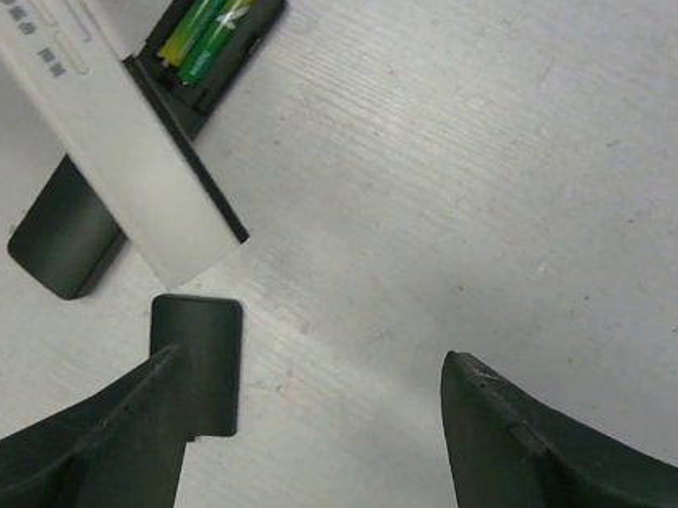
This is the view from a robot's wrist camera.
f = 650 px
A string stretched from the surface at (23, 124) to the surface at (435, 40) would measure 17.3 cm.
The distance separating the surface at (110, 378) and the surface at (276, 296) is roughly 8.2 cm.
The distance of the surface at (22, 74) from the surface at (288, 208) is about 13.0 cm.
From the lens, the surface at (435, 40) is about 24.6 cm away.
